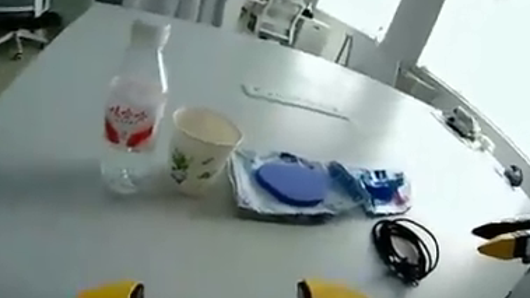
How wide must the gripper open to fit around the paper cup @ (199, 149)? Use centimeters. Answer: ~6.2 centimeters
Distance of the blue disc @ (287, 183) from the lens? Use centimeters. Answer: ~37.9 centimeters
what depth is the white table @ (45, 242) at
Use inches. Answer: ~8.6 inches
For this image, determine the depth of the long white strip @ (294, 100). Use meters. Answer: ~0.669 meters
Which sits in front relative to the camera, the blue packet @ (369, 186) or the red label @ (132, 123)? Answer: The red label
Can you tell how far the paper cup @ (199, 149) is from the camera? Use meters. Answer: ~0.279 meters
